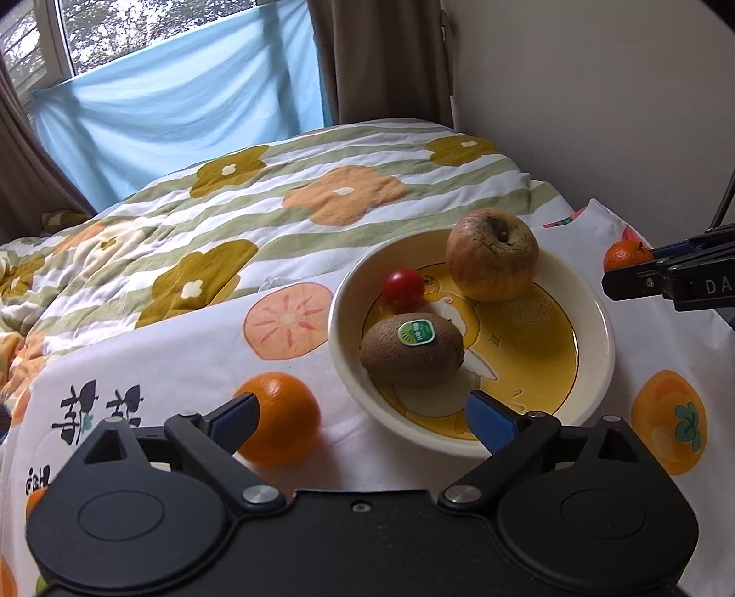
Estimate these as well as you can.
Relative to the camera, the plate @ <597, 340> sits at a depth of 20 cm.
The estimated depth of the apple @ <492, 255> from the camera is 21 cm.
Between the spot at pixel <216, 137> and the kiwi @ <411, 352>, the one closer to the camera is the kiwi @ <411, 352>.
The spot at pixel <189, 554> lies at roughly 4 cm from the camera.
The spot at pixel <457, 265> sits 23 cm from the camera.
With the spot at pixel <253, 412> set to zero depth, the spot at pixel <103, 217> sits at 78 cm.
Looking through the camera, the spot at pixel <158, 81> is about 97 cm away.
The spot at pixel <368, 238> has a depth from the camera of 65 cm.
